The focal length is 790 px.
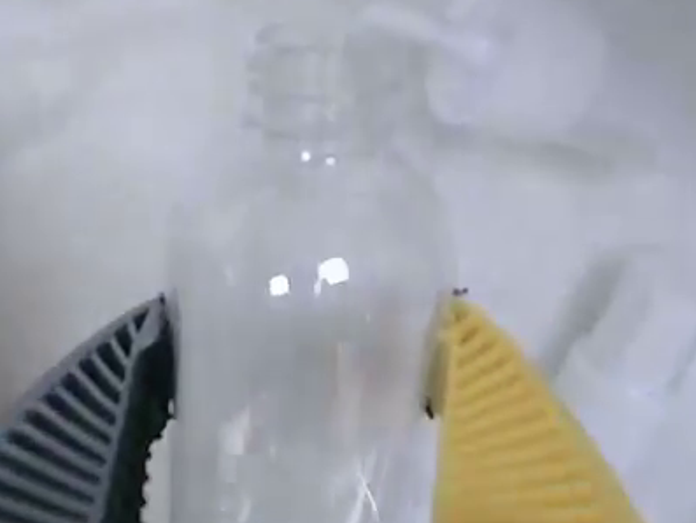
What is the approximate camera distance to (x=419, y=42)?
13.1 centimetres

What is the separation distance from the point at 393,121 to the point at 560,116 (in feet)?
0.104

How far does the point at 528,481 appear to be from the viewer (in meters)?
0.096

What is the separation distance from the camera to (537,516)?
91mm

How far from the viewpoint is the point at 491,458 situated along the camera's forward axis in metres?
0.100

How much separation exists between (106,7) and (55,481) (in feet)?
0.225

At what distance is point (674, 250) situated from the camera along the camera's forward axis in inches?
6.65

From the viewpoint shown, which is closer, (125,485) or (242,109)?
(125,485)

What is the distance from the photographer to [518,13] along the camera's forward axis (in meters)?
0.133

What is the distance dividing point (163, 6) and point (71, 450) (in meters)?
0.066

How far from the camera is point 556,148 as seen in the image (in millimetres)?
149

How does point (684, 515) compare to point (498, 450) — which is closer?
point (498, 450)

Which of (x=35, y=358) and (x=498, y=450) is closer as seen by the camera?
(x=498, y=450)

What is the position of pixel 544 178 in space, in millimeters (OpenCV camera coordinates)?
(37, -16, 152)

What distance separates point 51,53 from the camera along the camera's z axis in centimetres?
11.6

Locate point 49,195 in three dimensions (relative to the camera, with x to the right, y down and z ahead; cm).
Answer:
(-5.0, -1.1, 12.9)

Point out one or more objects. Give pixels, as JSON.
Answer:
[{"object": "clear bottle", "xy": [309, 288]}]

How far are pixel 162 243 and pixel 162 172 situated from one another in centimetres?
1.4
